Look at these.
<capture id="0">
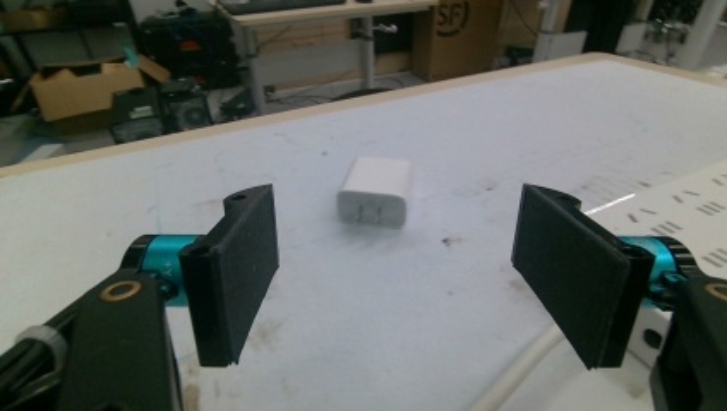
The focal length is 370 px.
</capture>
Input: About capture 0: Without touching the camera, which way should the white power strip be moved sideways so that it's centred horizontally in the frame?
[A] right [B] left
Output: B
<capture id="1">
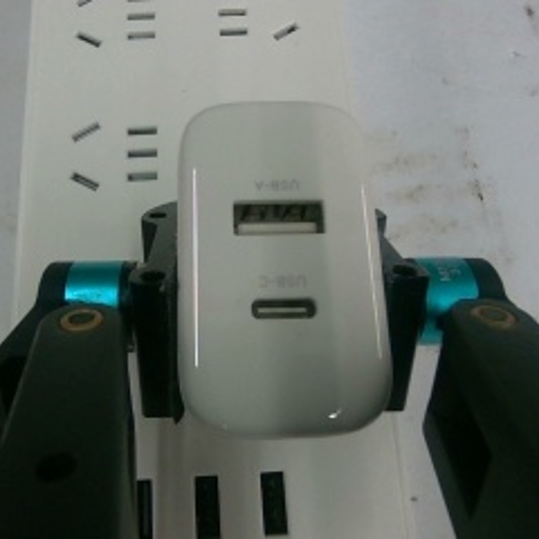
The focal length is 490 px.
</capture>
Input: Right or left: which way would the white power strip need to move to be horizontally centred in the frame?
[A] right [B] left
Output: A
